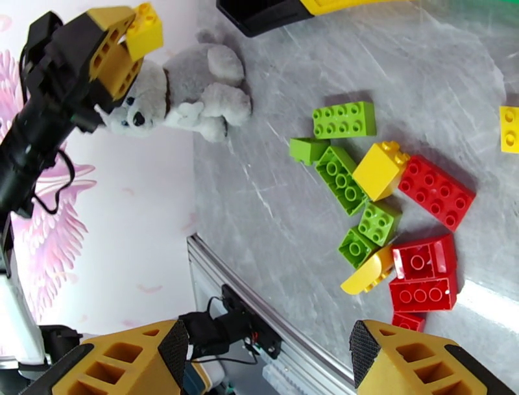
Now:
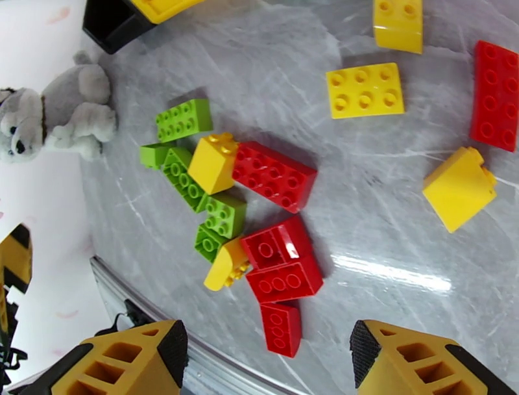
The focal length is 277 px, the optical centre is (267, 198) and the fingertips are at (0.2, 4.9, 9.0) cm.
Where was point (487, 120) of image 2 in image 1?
out of view
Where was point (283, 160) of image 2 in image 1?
[452, 180]
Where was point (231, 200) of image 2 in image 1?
[389, 208]
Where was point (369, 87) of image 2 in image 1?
out of view
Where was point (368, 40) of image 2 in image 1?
out of view
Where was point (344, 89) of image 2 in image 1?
[513, 126]
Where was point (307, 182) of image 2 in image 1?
[470, 204]
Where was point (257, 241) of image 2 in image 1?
[411, 253]
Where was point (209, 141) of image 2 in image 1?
[383, 148]
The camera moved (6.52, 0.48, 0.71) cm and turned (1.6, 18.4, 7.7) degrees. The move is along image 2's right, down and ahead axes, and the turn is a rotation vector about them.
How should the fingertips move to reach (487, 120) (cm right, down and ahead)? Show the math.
Match in image 1: out of view, so can't triangulate
Depth ≈ 11.2 cm
Right of the camera ≈ 12.7 cm
Down from the camera ≈ -4.5 cm
From the fingertips = (right, down, depth) - fingertips = (12.7, -4.5, 11.2) - (0.2, 4.9, 9.0) = (12.5, -9.4, 2.2) cm
Would closing now pinch that exact spot? no
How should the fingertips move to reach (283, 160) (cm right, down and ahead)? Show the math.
Match in image 1: (452, 180)
Lens distortion: too large to triangulate
Depth ≈ 20.5 cm
Right of the camera = (x - centre x) * depth / focal length = (283 - 267) * 20.5 / 277 = 1.2 cm
Down from the camera = (y - centre y) * depth / focal length = (160 - 198) * 20.5 / 277 = -2.8 cm
From the fingertips = (right, down, depth) - fingertips = (1.2, -2.8, 20.5) - (0.2, 4.9, 9.0) = (1.0, -7.7, 11.5) cm
Would closing now pinch that exact spot? no
